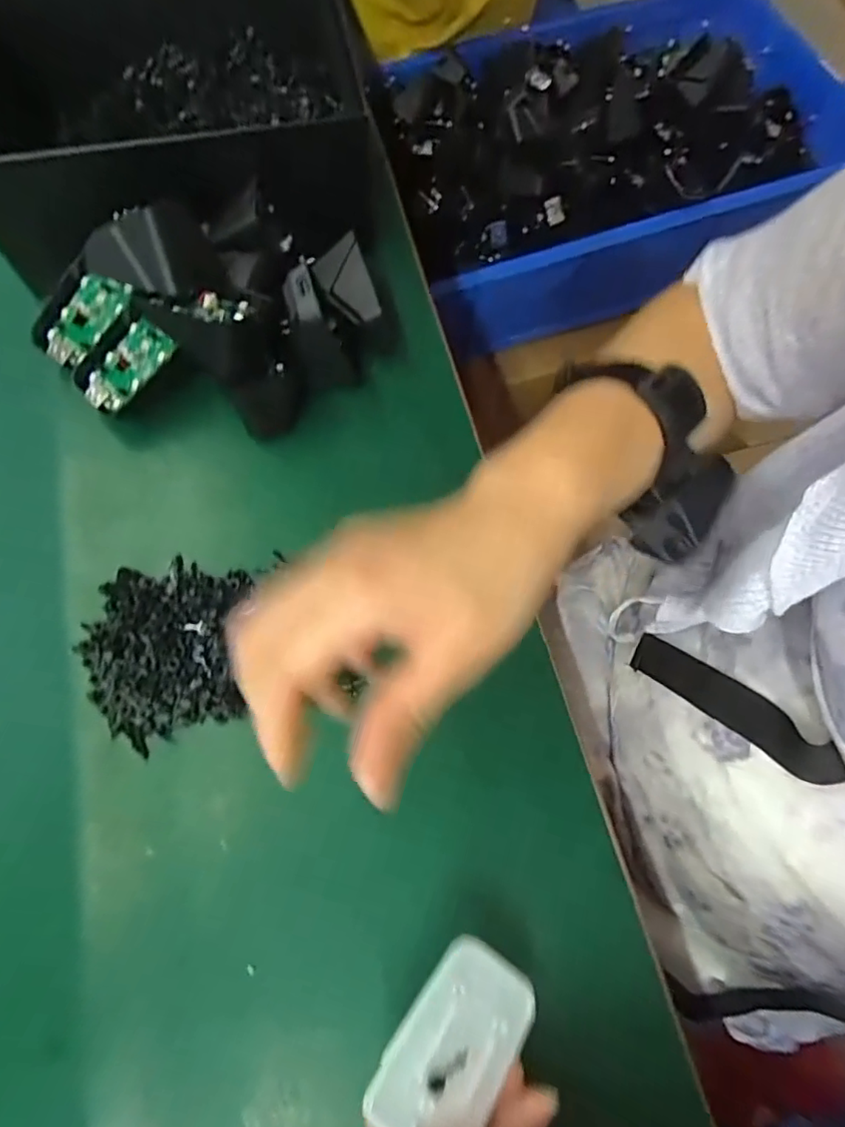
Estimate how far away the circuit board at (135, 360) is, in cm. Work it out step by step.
Opposite edges: (160, 329), (93, 408)
Physical size ≈ 6.0 cm
Size in pixels = √((160 − 93)² + (408 − 329)²) = 104 px
Focal length ≈ 570 px
Depth = focal length × physical size / size in pixels = 570 × 6.0 / 104 = 32.9 cm
